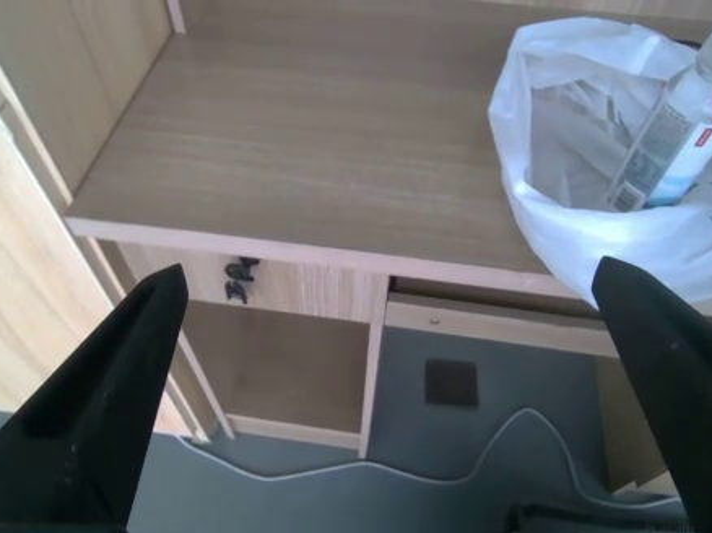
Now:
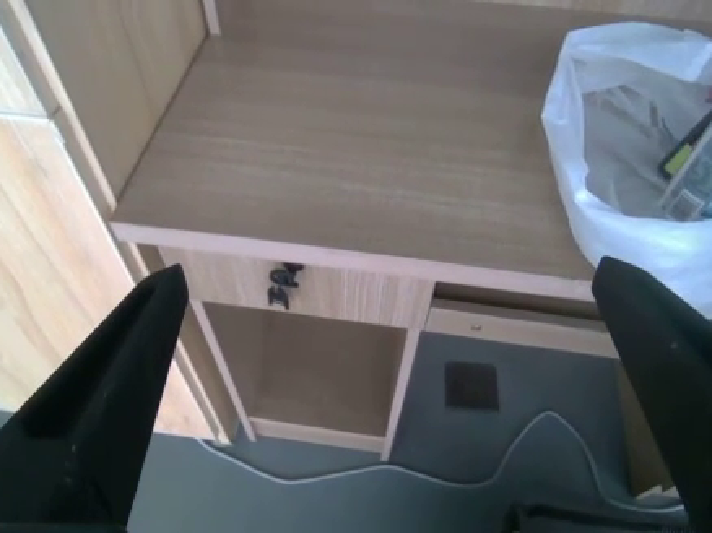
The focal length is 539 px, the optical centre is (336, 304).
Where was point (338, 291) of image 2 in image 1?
[296, 285]
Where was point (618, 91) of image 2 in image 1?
[576, 87]
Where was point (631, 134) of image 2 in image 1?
[588, 128]
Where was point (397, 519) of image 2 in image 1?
[374, 515]
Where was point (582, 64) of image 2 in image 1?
[538, 59]
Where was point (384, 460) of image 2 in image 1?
[362, 457]
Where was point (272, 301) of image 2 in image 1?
[230, 295]
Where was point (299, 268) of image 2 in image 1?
[255, 263]
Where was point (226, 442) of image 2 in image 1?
[205, 439]
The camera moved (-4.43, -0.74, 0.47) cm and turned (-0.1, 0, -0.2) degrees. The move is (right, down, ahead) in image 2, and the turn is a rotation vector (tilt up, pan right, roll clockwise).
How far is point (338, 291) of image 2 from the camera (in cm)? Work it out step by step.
Match in image 1: (296, 285)
Lens distortion: small
With the camera's turn undone = (296, 285) rotated by (0.1, 0, 0.2) degrees = (296, 284)
Parallax in x = 296 - 338 = -42 px
Pixels from centre = 296 - 336 = -40 px
Depth = (focal length * move right - pixels from centre * move ahead) / parallax = (539 * (-4.43) - (-40) * 0.47) / (-42) = (-2387.77 - (-18.8)) / (-42) = -2368.97 / (-42) = 56.4 cm
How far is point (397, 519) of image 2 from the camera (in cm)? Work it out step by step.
Match in image 1: (374, 515)
Lens distortion: small
With the camera's turn undone = (374, 515) rotated by (0.1, 0, 0.2) degrees = (373, 514)
Parallax in x = 373 - 397 = -24 px
Pixels from centre = 373 - 336 = 37 px
Depth = (focal length * move right - pixels from centre * move ahead) / parallax = (539 * (-4.43) - 37 * 0.47) / (-24) = (-2387.77 - 17.39) / (-24) = -2405.16 / (-24) = 100.2 cm
